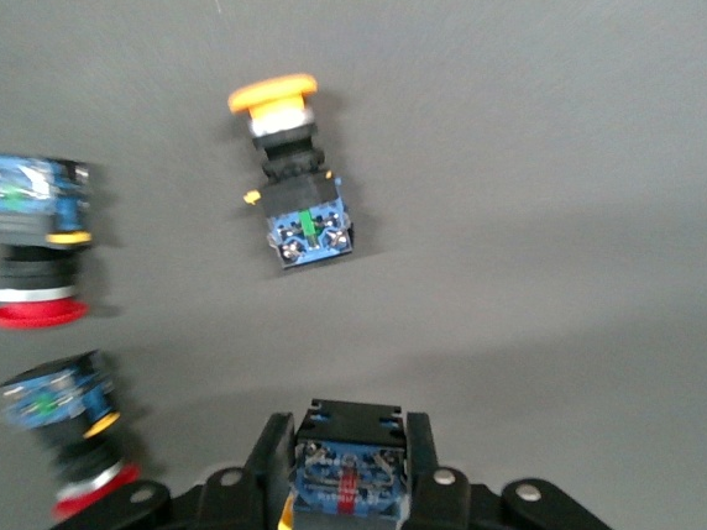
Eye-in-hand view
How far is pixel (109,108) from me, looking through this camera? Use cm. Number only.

22.9

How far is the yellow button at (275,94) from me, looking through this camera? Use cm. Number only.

19.6

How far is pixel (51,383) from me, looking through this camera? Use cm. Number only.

23.3

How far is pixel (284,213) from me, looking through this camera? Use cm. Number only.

20.9

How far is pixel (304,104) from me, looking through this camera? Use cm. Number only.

20.5

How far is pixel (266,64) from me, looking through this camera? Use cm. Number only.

22.4

